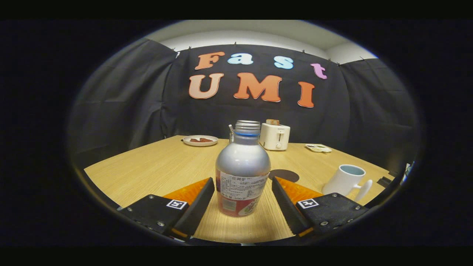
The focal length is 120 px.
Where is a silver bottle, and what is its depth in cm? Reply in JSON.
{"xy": [242, 169], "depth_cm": 13.0}
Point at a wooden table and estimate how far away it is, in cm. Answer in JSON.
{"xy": [155, 166], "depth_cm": 30.7}
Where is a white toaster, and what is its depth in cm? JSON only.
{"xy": [274, 136], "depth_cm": 58.8}
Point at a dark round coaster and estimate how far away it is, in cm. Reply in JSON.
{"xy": [285, 174], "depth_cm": 33.7}
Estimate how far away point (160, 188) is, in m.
0.211
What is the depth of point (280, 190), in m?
0.115
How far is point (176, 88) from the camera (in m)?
0.886
